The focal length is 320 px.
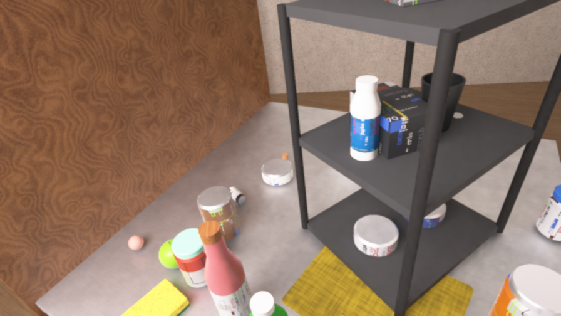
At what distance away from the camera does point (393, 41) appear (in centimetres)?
258.0

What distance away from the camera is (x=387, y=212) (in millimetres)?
717

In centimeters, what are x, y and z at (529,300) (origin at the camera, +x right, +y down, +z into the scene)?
(31.1, 17.7, 40.3)

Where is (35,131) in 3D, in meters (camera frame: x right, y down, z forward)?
(-0.452, -0.049, 0.594)

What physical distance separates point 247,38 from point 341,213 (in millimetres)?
687

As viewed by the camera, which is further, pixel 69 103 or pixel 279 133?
pixel 279 133

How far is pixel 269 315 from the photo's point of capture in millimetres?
406

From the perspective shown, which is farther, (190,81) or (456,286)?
(190,81)

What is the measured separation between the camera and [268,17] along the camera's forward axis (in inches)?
102.97

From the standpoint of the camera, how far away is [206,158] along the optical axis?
3.318 feet

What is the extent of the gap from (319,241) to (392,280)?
0.555 ft

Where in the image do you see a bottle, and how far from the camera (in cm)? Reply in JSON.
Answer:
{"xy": [224, 273], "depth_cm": 47.0}

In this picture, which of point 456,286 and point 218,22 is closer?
point 456,286

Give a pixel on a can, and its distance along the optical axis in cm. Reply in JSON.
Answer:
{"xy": [375, 235], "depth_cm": 62.6}

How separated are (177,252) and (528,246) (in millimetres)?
671

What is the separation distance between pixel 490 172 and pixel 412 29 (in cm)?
66.2

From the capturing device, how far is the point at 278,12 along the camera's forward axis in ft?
1.536

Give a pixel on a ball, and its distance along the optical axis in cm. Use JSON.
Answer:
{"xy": [136, 242], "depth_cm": 72.0}

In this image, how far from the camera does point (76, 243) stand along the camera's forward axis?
0.706m

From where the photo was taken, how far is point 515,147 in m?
0.502
